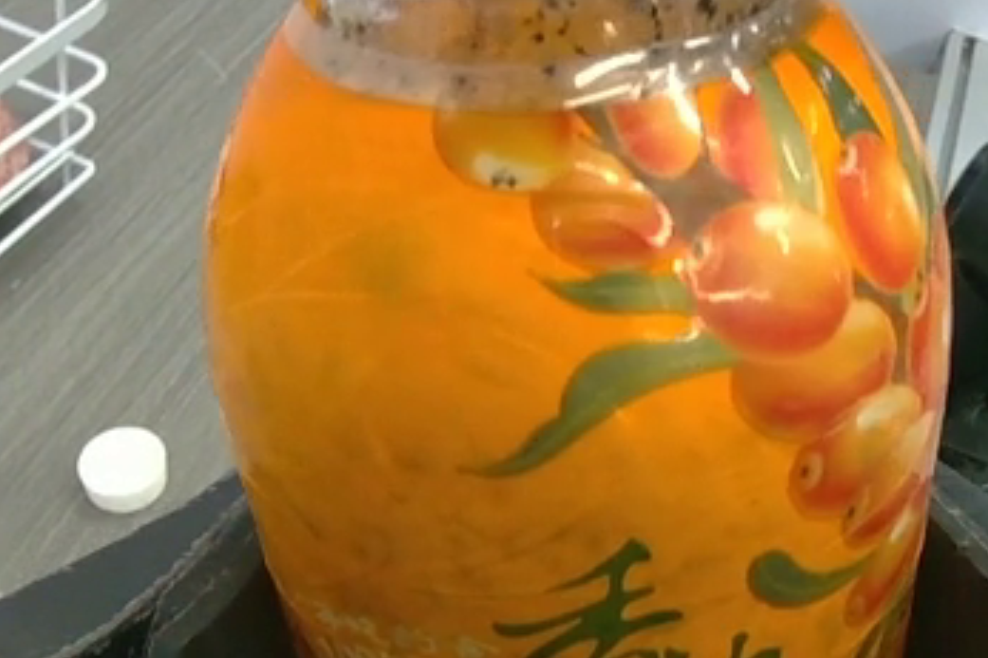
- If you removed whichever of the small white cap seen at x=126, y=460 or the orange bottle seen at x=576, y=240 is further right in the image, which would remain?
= the small white cap
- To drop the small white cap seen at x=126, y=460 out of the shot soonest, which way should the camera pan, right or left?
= right
